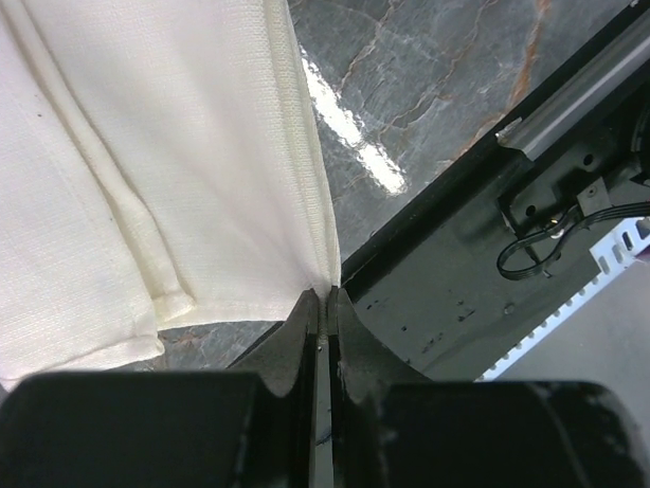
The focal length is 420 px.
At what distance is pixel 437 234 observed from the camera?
22.3 centimetres

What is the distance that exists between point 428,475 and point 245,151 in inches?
5.34

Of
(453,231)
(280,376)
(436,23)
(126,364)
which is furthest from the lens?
(453,231)

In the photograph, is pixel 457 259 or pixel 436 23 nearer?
pixel 436 23

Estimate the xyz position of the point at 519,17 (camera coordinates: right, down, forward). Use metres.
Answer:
(0.088, -0.103, 0.187)

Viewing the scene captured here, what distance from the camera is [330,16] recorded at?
6.55 inches

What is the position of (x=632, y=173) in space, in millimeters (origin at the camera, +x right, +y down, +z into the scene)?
(169, -39, 224)

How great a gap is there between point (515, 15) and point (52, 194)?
209 mm

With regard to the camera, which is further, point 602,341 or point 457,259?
point 602,341

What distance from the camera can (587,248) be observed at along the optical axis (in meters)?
0.246

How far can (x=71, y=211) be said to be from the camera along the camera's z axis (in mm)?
160

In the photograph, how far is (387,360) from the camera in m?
0.086

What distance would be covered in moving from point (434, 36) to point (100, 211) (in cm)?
15.8

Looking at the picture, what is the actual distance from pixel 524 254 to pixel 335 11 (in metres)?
0.164

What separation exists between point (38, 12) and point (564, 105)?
0.233m

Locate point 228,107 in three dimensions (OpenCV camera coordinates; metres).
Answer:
(-0.034, -0.048, 0.146)

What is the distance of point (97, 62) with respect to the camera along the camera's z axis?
14.6 cm

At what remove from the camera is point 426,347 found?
0.826 ft

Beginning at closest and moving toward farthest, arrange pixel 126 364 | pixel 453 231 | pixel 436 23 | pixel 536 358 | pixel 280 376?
pixel 280 376 < pixel 436 23 < pixel 126 364 < pixel 453 231 < pixel 536 358

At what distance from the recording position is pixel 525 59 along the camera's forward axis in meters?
0.196

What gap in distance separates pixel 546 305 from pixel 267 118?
0.729 ft

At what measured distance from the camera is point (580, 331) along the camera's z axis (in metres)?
0.290

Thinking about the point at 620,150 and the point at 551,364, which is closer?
the point at 620,150
